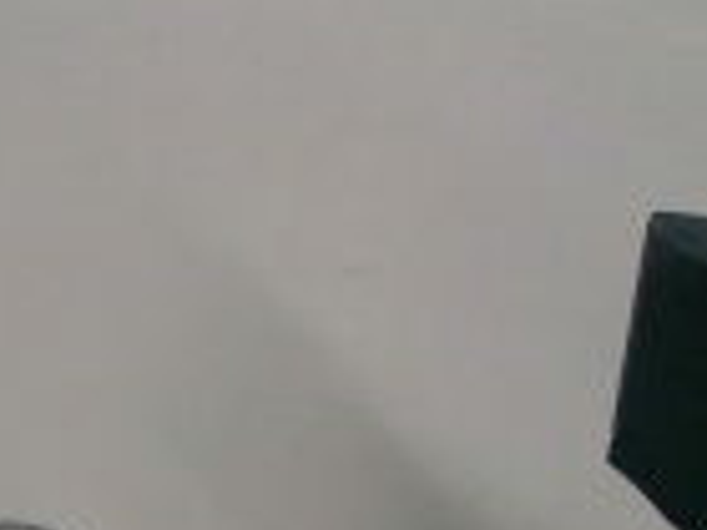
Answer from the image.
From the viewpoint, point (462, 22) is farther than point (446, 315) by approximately 3.2 cm.
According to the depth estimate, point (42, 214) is 18.0 cm from the camera.
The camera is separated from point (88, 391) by 16.1 cm.
